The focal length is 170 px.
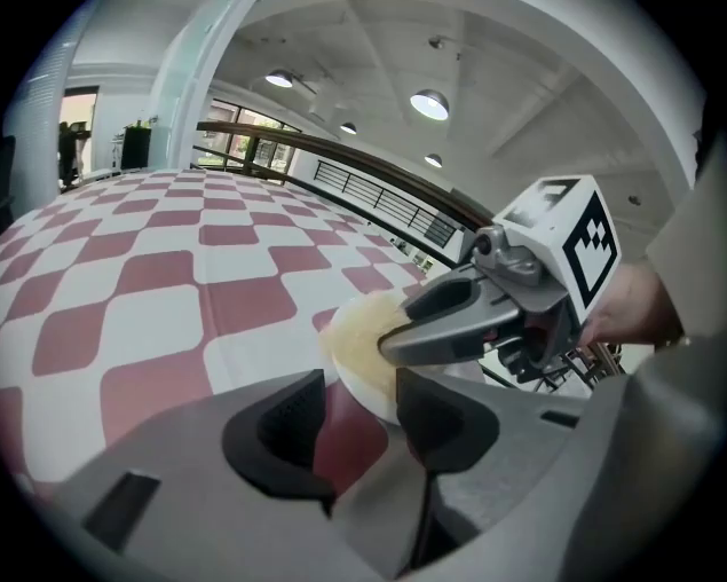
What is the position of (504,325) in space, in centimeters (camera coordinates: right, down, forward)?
(9.5, 2.4, 9.7)

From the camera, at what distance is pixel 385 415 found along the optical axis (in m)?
0.122

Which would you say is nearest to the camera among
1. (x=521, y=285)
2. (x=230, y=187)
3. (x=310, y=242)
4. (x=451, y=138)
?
(x=521, y=285)

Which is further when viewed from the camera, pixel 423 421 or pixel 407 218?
pixel 407 218

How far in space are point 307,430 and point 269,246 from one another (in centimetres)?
23.3

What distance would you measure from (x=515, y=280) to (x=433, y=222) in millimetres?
6448

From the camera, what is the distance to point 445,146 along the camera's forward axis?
3.908 m

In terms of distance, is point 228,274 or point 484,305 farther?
point 228,274

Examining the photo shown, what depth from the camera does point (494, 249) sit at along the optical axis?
0.373 ft

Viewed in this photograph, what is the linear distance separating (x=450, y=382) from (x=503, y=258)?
10.0 centimetres

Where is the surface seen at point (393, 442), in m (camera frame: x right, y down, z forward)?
(0.023, 0.115, 0.105)

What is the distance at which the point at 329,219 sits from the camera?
1.418 ft

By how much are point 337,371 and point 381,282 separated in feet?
0.595

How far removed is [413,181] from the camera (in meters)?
0.577

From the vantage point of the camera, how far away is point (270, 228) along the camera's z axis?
0.268 metres

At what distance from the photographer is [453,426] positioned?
47 millimetres

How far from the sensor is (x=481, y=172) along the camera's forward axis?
4019mm

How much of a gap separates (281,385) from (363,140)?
691.8cm

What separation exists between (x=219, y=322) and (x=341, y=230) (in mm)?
341

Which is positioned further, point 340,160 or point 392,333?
point 340,160

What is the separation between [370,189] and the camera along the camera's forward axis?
5.754 m

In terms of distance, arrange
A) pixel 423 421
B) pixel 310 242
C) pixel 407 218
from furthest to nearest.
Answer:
1. pixel 407 218
2. pixel 310 242
3. pixel 423 421

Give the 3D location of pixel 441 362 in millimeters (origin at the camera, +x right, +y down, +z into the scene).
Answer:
(56, 51, 113)
